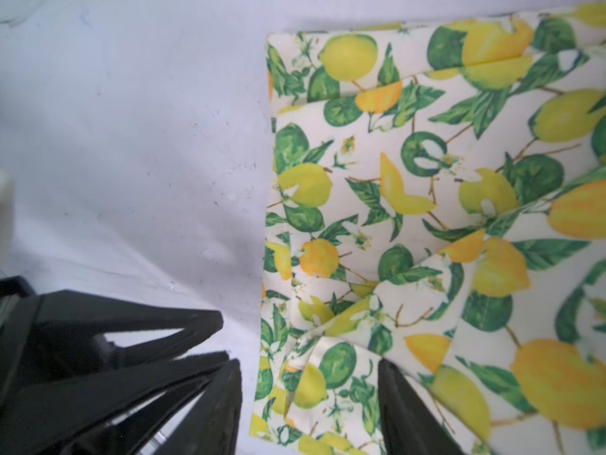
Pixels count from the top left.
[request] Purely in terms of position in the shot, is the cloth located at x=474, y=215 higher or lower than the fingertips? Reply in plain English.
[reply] In the shot, the cloth located at x=474, y=215 appears higher than the fingertips.
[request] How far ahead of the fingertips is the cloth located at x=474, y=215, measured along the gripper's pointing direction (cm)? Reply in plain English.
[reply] 4.7 centimeters in the pointing direction.
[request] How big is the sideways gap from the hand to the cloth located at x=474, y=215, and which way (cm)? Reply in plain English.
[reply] That's 8.0 centimeters to the right.
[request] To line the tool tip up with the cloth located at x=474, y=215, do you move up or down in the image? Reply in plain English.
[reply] Head up to aim at the cloth located at x=474, y=215.
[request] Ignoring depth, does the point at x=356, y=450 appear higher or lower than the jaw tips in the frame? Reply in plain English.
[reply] The point at x=356, y=450 is lower in the frame.
